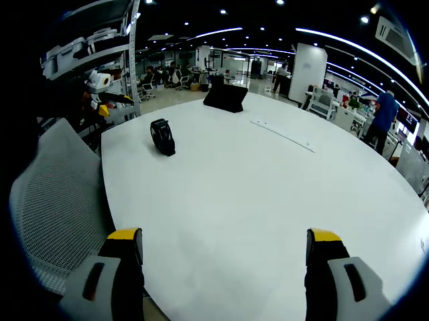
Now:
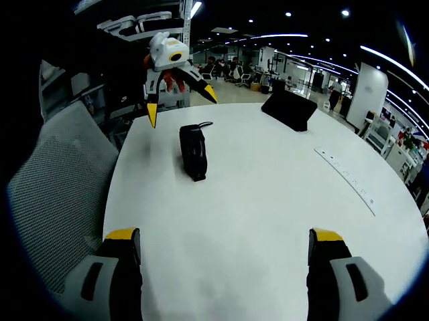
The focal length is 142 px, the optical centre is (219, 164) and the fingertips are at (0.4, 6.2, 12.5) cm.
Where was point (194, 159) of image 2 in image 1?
[165, 142]
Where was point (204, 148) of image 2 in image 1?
[171, 133]
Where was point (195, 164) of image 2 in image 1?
[166, 146]
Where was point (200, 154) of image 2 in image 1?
[169, 137]
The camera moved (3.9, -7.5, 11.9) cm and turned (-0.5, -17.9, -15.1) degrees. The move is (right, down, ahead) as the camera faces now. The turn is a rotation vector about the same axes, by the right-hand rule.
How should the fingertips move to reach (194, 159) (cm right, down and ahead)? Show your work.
Same point in image 1: (165, 142)
Lens distortion: too large to triangulate
Estimated depth ≈ 26.0 cm
Right of the camera ≈ -4.8 cm
Down from the camera ≈ -0.9 cm
Offset = (right, down, depth) - fingertips = (-4.8, -0.9, 26.0) - (0.4, 6.2, 12.5) = (-5.2, -7.1, 13.5) cm
Between the fingers? no
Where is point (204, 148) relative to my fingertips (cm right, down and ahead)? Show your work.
Same point in image 1: (171, 133)
Lens distortion: too large to triangulate
Estimated depth ≈ 26.1 cm
Right of the camera = (x - centre x) × depth / focal length = (204 - 219) × 26.1 / 142 = -2.8 cm
Down from the camera = (y - centre y) × depth / focal length = (148 - 164) × 26.1 / 142 = -2.9 cm
Offset = (right, down, depth) - fingertips = (-2.8, -2.9, 26.1) - (0.4, 6.2, 12.5) = (-3.2, -9.1, 13.6) cm
Between the fingers? no
